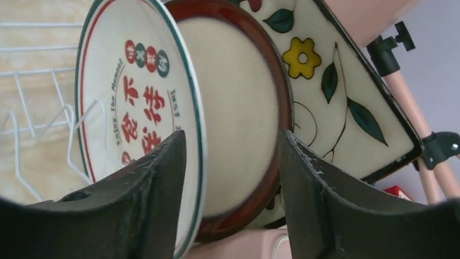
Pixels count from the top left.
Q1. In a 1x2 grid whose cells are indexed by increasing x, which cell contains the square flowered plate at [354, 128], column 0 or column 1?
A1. column 1

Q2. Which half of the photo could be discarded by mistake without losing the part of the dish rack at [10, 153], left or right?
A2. right

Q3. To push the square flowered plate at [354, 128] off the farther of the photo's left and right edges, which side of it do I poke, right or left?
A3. right

